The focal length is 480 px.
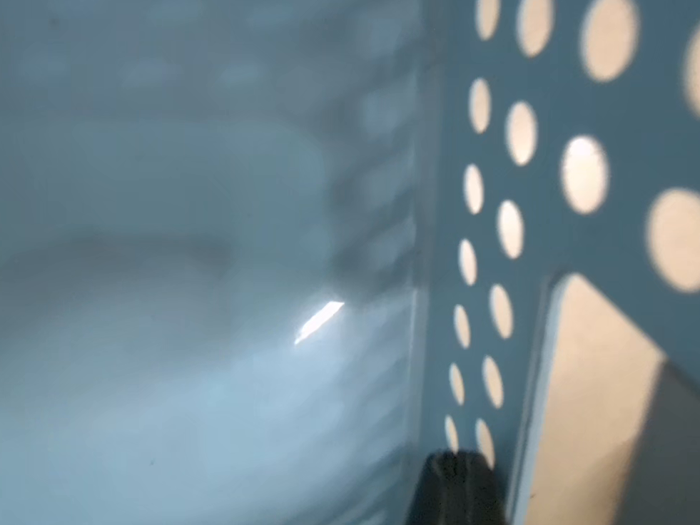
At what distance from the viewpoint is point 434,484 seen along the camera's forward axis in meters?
0.085

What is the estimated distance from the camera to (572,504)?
0.169 m

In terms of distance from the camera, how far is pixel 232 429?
142 millimetres

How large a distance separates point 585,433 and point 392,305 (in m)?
0.082

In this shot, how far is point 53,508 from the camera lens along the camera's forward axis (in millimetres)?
149

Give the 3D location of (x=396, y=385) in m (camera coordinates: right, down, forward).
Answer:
(0.014, 0.032, 0.142)

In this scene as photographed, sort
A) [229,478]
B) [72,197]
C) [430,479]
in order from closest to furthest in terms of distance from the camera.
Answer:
[430,479] → [72,197] → [229,478]

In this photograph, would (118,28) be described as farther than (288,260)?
No

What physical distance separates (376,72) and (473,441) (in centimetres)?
8.2

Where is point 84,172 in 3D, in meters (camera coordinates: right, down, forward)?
(-0.049, -0.017, 0.104)

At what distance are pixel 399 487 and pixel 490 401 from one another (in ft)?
0.239

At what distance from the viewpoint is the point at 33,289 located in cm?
11.7

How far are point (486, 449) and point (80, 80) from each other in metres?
0.105

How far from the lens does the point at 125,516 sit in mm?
153

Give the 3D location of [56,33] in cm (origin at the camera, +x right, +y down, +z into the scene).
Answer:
(-4.9, -3.7, 9.2)

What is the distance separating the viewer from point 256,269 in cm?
11.9

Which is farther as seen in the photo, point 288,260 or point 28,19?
point 288,260

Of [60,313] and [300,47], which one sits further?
[60,313]

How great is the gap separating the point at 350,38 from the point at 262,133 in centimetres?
2.5

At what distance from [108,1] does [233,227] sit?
45mm

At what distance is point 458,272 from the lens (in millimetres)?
109

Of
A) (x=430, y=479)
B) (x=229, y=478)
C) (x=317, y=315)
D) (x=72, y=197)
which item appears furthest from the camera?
(x=229, y=478)

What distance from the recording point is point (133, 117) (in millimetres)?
100
